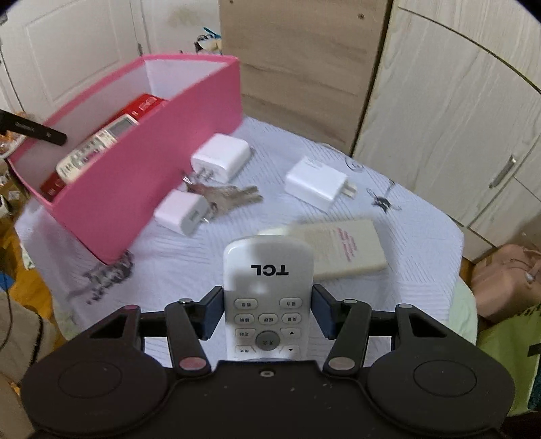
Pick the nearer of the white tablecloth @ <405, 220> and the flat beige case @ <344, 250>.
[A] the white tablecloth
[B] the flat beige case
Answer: B
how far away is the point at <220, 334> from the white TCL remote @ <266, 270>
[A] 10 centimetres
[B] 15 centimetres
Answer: A
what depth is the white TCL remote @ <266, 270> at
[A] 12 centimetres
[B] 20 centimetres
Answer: A
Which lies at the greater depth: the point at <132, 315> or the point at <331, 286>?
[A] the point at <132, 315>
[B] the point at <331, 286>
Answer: B
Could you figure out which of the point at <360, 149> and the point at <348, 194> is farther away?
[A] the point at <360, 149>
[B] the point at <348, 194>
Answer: A
